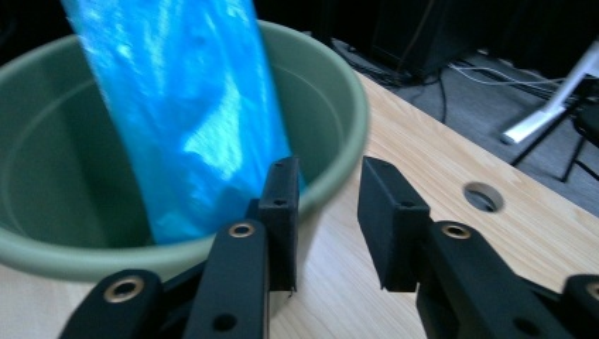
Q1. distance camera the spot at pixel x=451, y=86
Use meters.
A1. 1.70

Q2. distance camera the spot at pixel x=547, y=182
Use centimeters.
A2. 123

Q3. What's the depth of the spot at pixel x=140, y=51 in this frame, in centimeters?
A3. 17

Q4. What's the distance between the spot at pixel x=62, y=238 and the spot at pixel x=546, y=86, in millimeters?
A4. 2182

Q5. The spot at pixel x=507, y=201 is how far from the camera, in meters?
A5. 0.38

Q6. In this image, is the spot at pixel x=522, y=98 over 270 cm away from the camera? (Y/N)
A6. N

